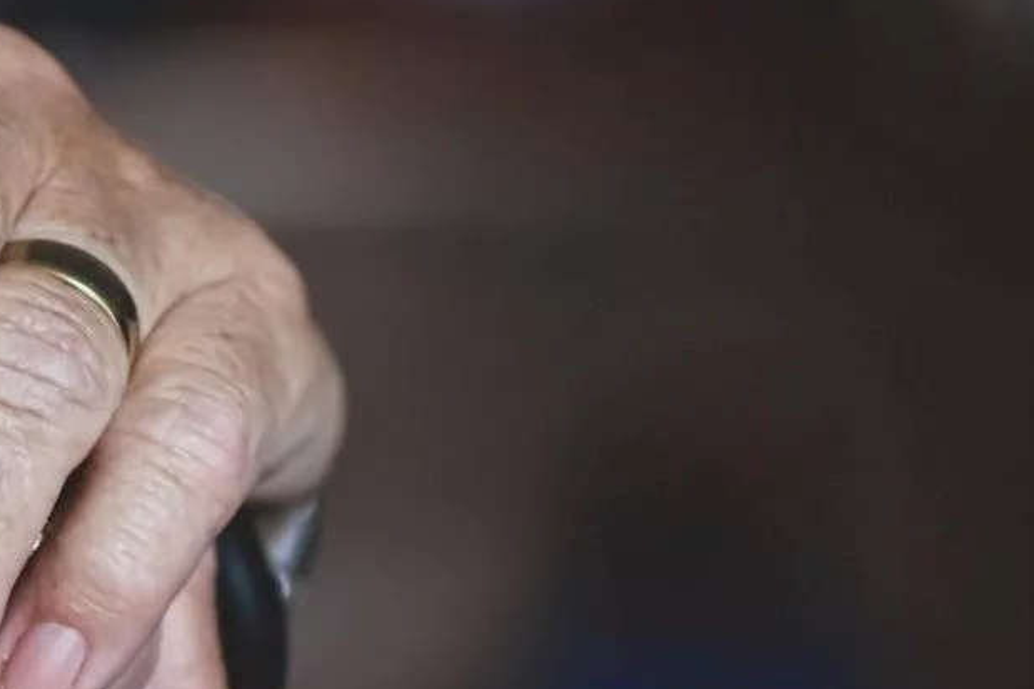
- the gold wedding ring maximum length (mm): 20
- depth at the gold wedding ring (mm): 457
